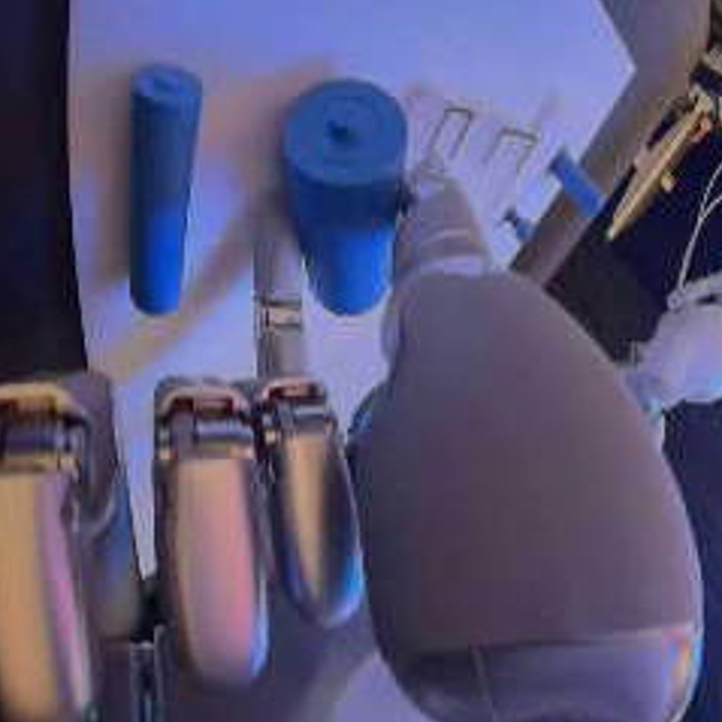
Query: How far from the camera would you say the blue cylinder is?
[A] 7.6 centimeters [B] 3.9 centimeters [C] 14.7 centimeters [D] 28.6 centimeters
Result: A
